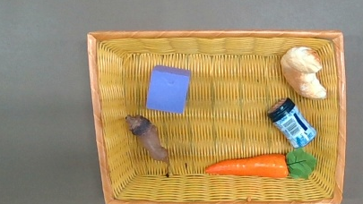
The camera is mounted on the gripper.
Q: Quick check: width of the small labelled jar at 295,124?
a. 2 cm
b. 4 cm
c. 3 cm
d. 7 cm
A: b
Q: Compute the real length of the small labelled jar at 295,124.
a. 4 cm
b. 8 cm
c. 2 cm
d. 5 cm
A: b
